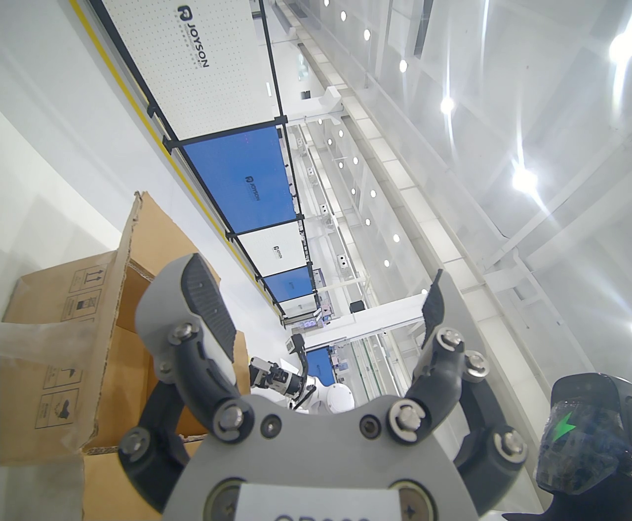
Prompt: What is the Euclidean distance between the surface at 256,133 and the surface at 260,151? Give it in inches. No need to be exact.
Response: ~8 inches

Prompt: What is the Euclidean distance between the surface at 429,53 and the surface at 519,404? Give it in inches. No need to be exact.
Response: ~284 inches

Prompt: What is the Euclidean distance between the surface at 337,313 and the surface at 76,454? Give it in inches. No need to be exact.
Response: ~282 inches

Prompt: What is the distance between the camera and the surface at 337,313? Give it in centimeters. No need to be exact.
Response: ~717 centimeters

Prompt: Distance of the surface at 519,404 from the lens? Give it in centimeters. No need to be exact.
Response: ~413 centimeters

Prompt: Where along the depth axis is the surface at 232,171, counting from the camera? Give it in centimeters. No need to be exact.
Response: ~259 centimeters

